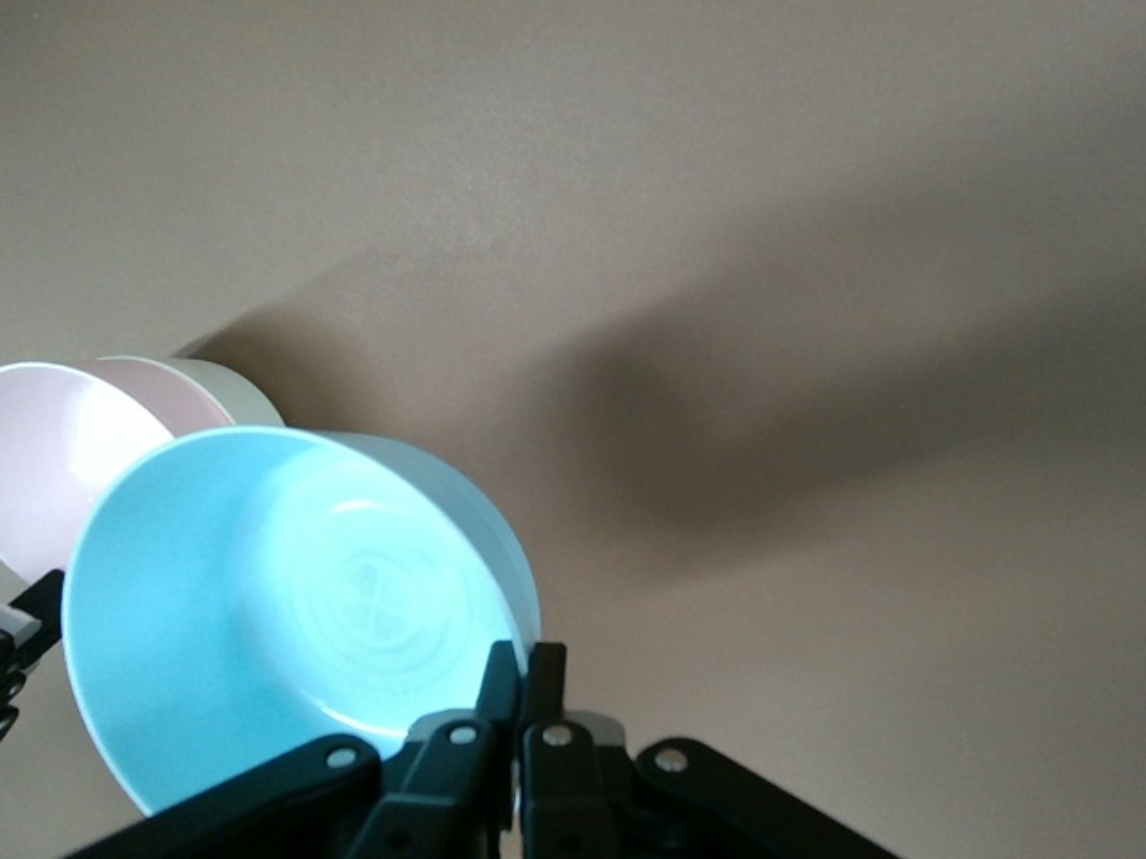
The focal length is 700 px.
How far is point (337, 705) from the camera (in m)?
0.198
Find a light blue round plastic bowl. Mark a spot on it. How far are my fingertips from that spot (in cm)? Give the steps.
Where the fingertips would meet: pixel (531, 684), depth ≈ 16.4 cm
Light blue round plastic bowl: pixel (276, 589), depth ≈ 19.6 cm
Ahead = object depth − fingertip depth = 19.6 − 16.4 = 3.2 cm
Right of the fingertips ≈ -7.5 cm
Down from the fingertips ≈ -1.5 cm
Distance = √(ahead² + right² + down²) = √(3.2² + (-7.5)² + (-1.5)²) = 8.3 cm
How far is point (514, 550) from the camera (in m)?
0.166
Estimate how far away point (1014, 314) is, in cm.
25.6
